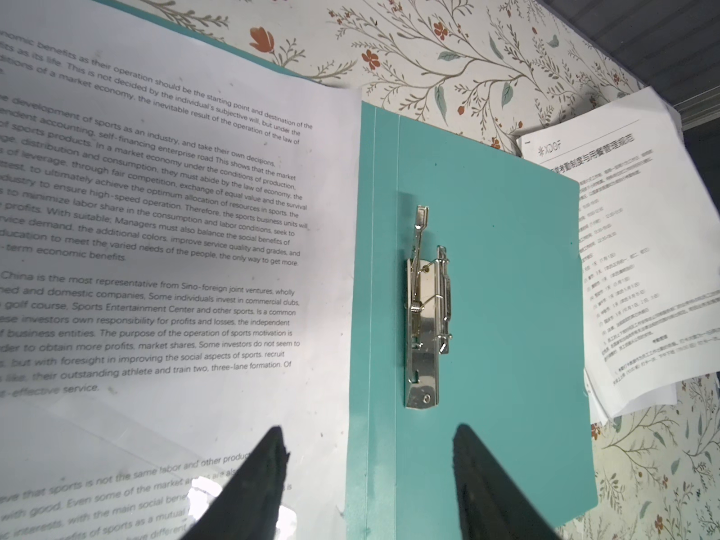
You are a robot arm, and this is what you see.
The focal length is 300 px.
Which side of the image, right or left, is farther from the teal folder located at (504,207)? left
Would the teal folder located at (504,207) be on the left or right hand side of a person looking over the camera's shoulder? right
